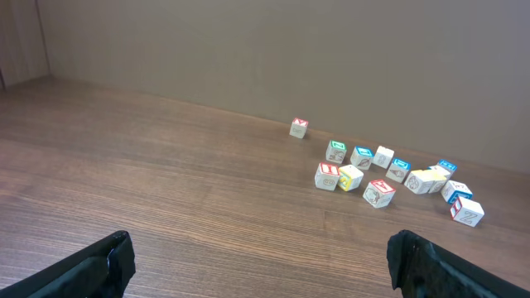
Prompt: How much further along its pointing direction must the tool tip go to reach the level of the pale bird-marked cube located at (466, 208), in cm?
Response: That'd be 26 centimeters.

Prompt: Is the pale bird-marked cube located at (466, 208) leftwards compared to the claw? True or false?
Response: False.

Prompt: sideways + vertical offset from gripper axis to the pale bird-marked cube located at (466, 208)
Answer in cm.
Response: Move 31 centimeters right and 19 centimeters down.

